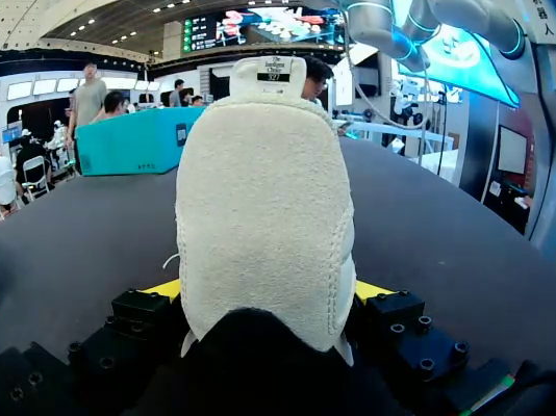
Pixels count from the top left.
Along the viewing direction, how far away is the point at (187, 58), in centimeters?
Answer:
About 545.2 centimeters
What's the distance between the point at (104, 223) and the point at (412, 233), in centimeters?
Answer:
About 37.9 centimeters
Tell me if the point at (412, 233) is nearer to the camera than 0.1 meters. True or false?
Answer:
False
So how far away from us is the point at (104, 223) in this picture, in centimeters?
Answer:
About 22.1 centimeters
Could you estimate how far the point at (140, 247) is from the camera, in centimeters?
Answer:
About 18.6 centimeters
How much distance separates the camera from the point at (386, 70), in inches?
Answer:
About 161.1 inches
